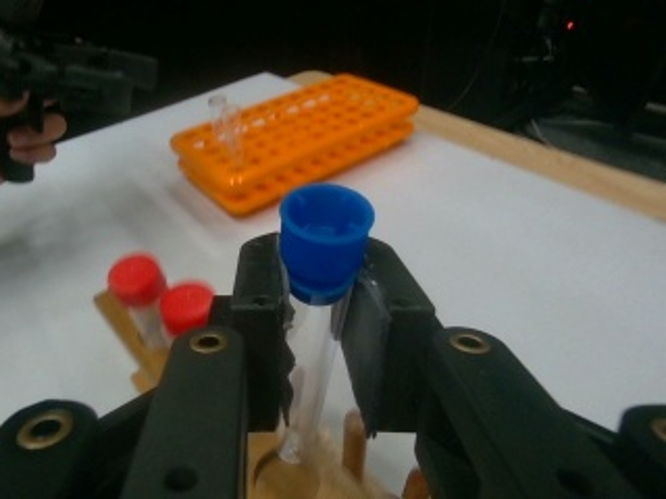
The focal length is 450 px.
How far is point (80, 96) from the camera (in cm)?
30.1
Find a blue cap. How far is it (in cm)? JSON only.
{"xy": [327, 215], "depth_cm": 8.7}
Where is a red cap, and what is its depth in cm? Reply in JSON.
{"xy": [138, 285], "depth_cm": 17.0}
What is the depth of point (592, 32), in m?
1.70
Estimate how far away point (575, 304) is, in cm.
30.9
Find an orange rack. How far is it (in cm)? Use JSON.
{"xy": [306, 134], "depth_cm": 43.9}
